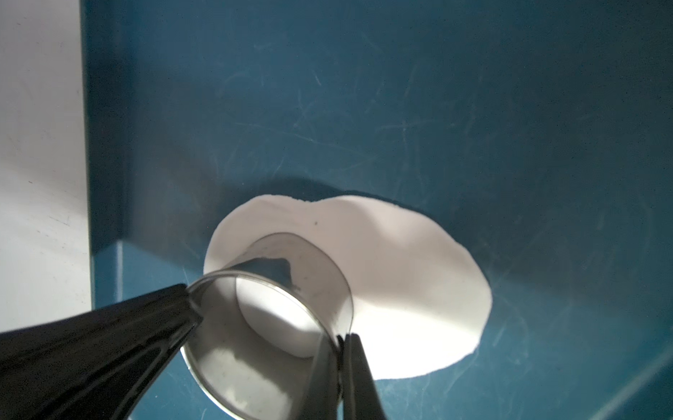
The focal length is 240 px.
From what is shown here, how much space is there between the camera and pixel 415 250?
9.8 centimetres

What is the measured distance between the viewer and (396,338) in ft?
0.36

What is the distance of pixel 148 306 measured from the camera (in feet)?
0.28

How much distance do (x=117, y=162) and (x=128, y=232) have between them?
3.8 cm

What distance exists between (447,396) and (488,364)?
2.6 centimetres

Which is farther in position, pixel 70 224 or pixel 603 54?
pixel 70 224

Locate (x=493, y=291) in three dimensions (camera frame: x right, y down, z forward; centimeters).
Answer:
(6.3, 3.1, 9.6)

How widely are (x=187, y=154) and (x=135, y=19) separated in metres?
0.06

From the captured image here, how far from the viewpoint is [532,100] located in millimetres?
78

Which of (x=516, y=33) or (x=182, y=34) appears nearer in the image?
(x=516, y=33)

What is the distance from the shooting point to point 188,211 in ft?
0.41

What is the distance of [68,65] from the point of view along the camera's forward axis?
0.417 ft

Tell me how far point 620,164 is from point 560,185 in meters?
0.02

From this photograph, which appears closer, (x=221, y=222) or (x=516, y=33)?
(x=516, y=33)

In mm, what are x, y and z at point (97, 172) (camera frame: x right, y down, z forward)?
(-124, -18, 127)

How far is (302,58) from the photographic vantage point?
0.301 ft

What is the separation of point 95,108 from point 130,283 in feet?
0.31

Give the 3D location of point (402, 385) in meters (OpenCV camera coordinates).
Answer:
(0.033, 0.081, 0.119)

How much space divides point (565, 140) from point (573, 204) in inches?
0.84

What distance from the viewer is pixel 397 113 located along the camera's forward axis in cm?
8.9

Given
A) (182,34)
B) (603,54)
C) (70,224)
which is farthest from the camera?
(70,224)

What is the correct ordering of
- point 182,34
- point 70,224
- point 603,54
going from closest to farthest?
1. point 603,54
2. point 182,34
3. point 70,224

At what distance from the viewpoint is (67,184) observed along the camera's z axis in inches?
5.91
